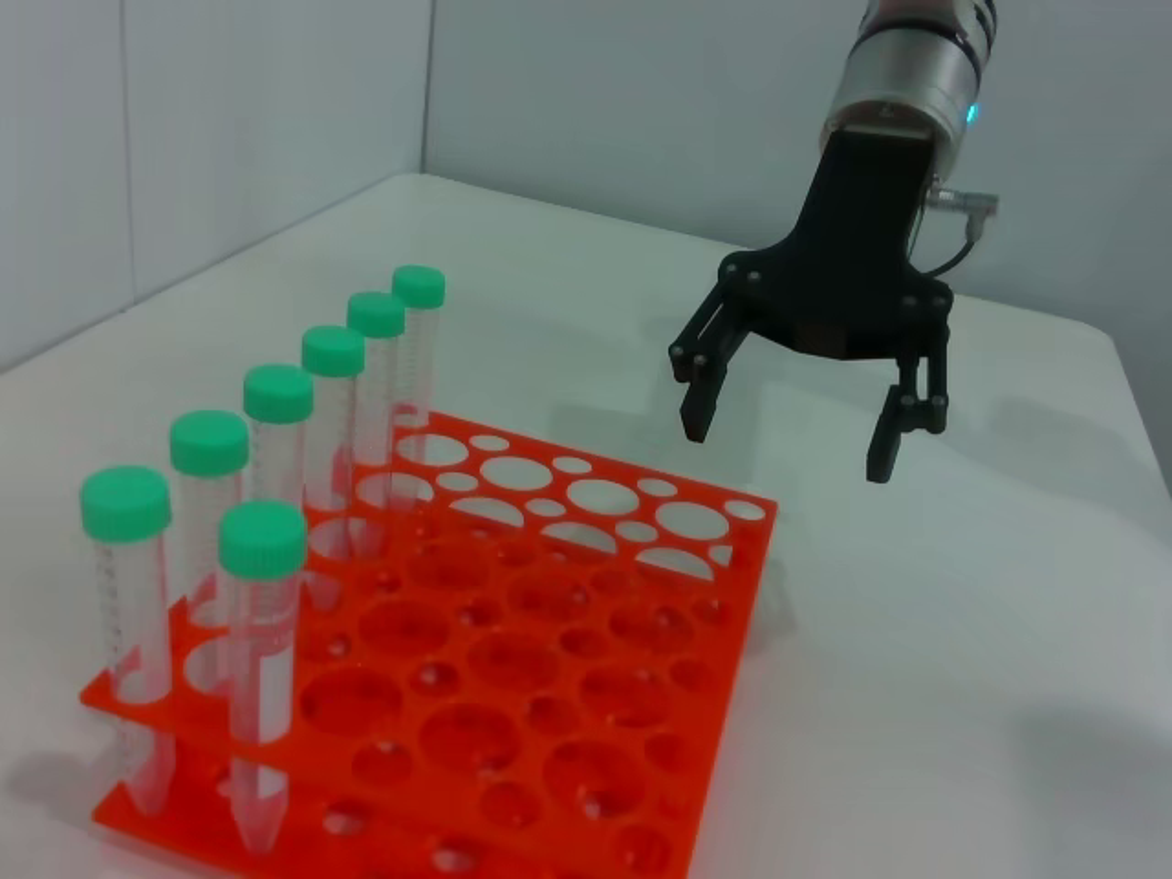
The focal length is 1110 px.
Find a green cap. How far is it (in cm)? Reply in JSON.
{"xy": [123, 499], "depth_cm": 27.7}
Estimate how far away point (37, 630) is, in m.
0.397
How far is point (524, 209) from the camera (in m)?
0.904
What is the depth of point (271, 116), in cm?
71.3
